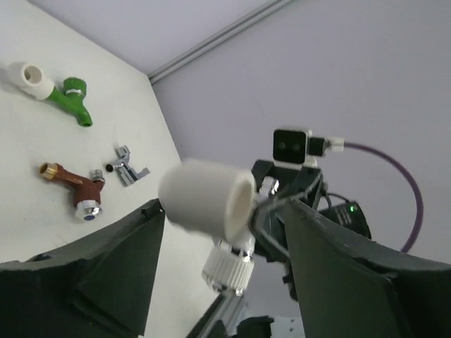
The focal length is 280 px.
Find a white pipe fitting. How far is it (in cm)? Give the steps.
Location: (25, 75)
Opposite edges: (21, 89), (39, 68)
Apparent size = sqrt((39 - 21)^2 + (89 - 68)^2) = 28 px
True size ≈ 4.1 cm
Depth = focal length * true size / apparent size = 280 * 4.1 / 28 = 41.0 cm
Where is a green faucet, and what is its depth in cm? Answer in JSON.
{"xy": [69, 98], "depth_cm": 47.2}
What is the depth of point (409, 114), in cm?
73.9
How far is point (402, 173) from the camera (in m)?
0.74
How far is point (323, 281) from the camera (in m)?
0.09
